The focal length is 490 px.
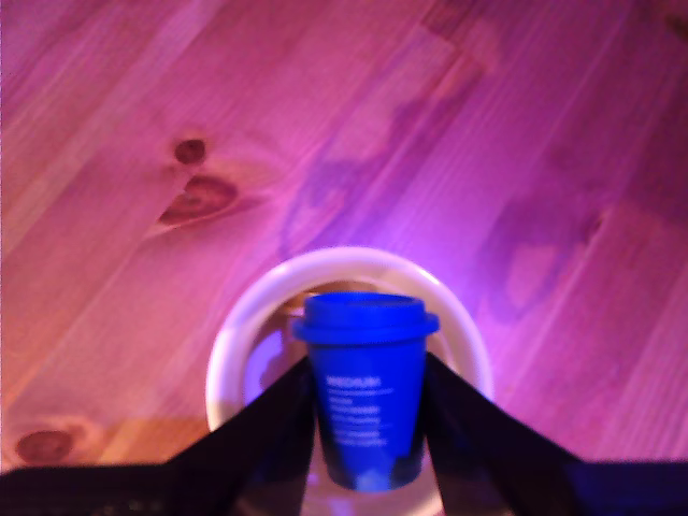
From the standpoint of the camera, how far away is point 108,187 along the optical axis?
0.24m

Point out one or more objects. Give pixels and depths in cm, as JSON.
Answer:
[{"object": "blue coffee capsule", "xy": [367, 389], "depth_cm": 10.0}]

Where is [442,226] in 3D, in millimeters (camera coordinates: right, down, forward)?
(51, -16, 248)

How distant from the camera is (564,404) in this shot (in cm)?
23.1

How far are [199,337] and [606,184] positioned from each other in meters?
0.22

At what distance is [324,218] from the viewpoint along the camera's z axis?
0.25 metres

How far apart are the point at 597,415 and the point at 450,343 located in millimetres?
126

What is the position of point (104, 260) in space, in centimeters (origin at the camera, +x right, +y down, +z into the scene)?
(-11.3, 0.1, 23.4)

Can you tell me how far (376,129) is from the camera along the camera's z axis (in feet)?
0.85

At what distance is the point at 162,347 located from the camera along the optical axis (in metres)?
0.23

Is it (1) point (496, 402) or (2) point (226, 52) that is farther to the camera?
(2) point (226, 52)

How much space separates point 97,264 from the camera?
0.23 metres

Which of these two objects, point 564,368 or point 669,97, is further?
point 669,97

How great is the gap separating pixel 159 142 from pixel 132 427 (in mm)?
138

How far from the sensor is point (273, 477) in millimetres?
91

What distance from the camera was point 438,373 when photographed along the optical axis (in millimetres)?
115

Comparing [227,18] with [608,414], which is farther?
[227,18]

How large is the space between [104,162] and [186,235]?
2.22 inches
